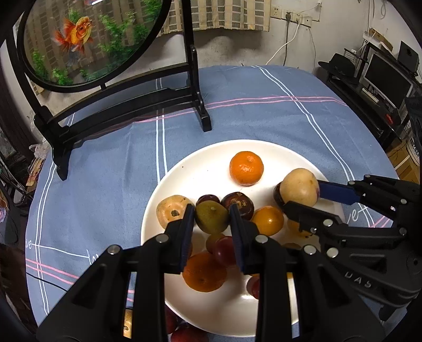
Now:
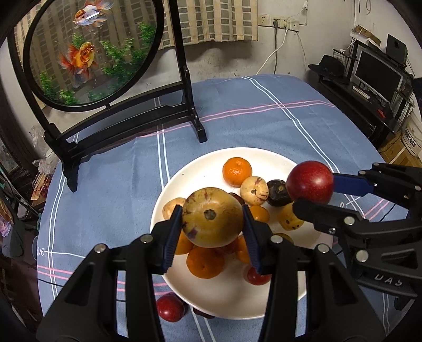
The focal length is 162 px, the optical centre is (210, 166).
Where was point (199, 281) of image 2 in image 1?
[197, 295]
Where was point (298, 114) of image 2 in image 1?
[311, 109]
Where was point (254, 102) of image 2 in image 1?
[265, 92]
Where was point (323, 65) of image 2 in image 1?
[333, 63]
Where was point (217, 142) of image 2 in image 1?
[222, 132]
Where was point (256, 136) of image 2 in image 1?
[267, 129]
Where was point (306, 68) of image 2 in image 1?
[316, 65]
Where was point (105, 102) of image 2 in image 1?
[100, 82]
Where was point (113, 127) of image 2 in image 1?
[107, 111]
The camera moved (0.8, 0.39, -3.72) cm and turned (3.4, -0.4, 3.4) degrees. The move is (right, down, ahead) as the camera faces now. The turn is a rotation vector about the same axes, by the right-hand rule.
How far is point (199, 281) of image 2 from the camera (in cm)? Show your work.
Same point in image 1: (197, 295)
Lens distortion: too large to triangulate
Depth by eye ~ 16.6 cm
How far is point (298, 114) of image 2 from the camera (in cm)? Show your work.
Same point in image 1: (311, 109)
Lens distortion: too large to triangulate
Depth by eye ~ 34.4 cm
